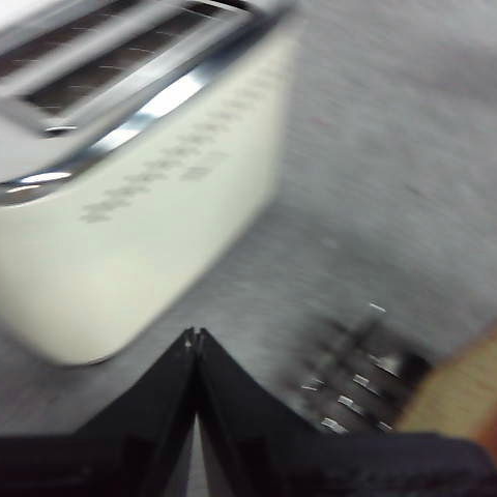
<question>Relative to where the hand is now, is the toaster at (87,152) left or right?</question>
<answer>The toaster at (87,152)? left.</answer>
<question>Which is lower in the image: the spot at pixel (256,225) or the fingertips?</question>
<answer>In the image, the fingertips appear lower than the spot at pixel (256,225).</answer>
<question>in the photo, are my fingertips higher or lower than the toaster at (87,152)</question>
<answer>In the photo, the fingertips appear lower than the toaster at (87,152).</answer>
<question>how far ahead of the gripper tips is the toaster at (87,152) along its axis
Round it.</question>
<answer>Approximately 4 in.</answer>
